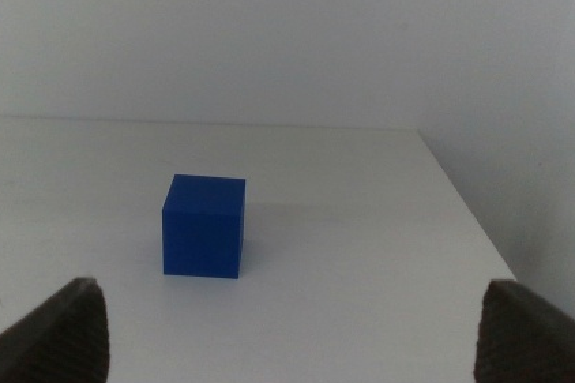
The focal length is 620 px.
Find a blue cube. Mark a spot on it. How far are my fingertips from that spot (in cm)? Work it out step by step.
Where the fingertips would meet: at (298, 318), depth ≈ 11.9 cm
Blue cube: at (203, 226), depth ≈ 39.5 cm
Ahead = object depth - fingertip depth = 39.5 - 11.9 = 27.6 cm
Right of the fingertips ≈ -4.6 cm
Down from the fingertips ≈ 1.5 cm
Straight-line distance = sqrt(ahead^2 + right^2 + down^2) = sqrt(27.6^2 + (-4.6)^2 + 1.5^2) = 28.0 cm
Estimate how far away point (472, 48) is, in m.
0.646
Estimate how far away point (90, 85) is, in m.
0.642
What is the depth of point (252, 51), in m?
0.635
